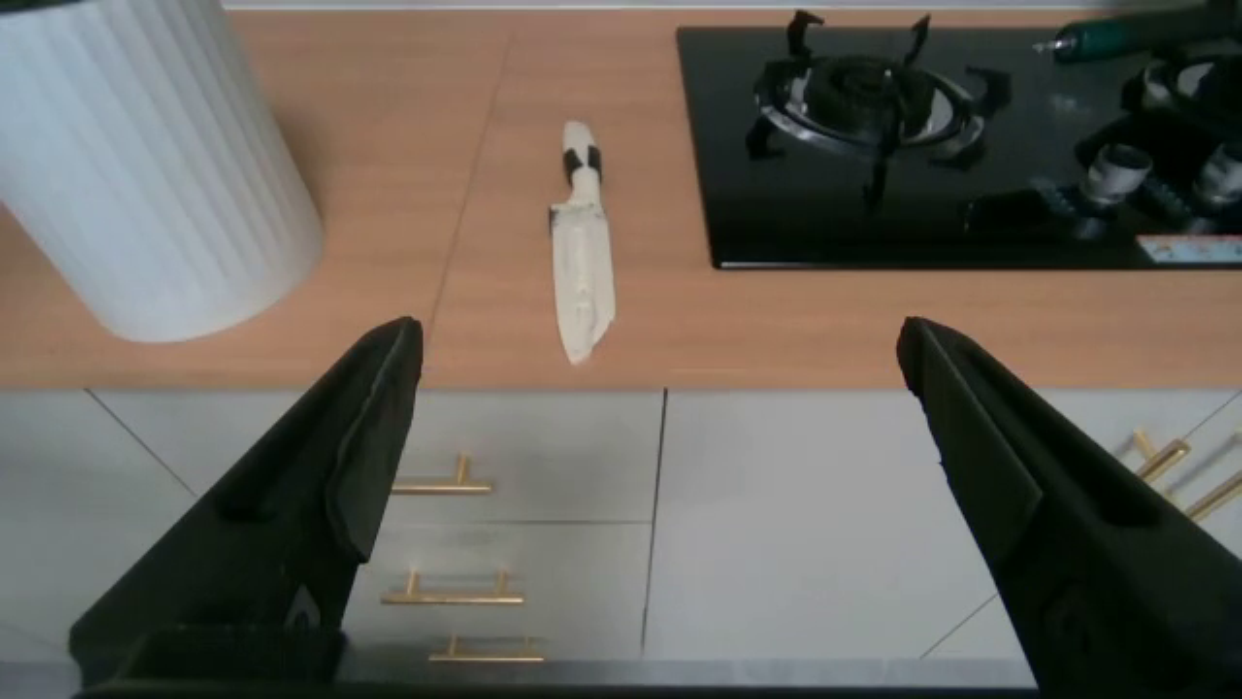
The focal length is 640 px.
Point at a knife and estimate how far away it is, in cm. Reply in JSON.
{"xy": [579, 224], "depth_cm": 48.0}
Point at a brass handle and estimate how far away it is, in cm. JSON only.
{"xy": [458, 486], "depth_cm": 50.5}
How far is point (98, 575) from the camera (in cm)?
74.0
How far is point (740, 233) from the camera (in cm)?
49.3
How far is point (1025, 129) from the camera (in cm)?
59.6
